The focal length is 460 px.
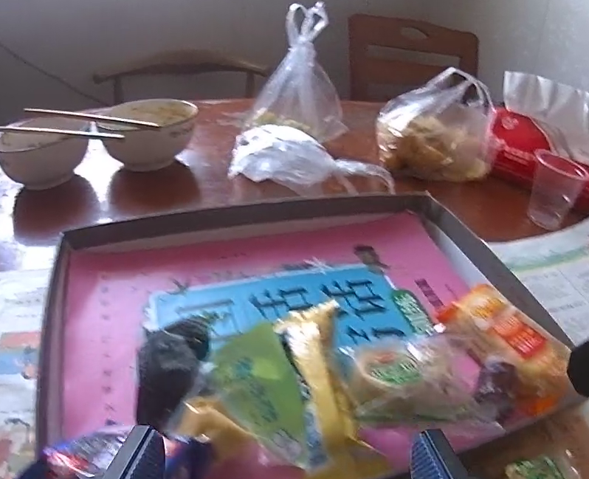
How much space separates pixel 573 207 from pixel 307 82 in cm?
36.2

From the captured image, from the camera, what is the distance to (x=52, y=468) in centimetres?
13.8

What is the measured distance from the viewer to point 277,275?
32.3 centimetres

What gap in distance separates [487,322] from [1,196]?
487 mm

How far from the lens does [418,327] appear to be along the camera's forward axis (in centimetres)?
29.2

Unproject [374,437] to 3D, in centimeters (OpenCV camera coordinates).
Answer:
(3.8, 9.2, 19.7)

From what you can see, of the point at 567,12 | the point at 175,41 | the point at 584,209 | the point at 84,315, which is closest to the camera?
the point at 84,315

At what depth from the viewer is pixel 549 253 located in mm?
414

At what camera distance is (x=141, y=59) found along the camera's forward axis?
118.9 centimetres

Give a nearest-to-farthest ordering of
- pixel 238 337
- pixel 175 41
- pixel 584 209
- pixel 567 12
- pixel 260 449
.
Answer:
pixel 260 449 → pixel 238 337 → pixel 584 209 → pixel 567 12 → pixel 175 41

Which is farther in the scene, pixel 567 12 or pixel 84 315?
pixel 567 12

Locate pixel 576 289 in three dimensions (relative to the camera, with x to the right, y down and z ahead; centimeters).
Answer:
(26.5, 3.7, 37.0)

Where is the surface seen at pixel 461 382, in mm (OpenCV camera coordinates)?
(87, 72, 216)

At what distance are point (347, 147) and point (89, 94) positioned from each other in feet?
3.103

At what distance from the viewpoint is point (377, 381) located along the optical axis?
7.62 inches

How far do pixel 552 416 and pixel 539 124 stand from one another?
0.444m

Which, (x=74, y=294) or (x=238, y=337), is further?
(x=74, y=294)

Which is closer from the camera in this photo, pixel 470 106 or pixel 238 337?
pixel 238 337

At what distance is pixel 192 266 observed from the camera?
324 millimetres

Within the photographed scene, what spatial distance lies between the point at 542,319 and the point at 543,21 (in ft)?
3.506

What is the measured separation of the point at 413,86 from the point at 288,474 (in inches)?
48.90

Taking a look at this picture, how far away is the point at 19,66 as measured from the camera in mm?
1067

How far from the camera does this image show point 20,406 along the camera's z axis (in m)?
0.219
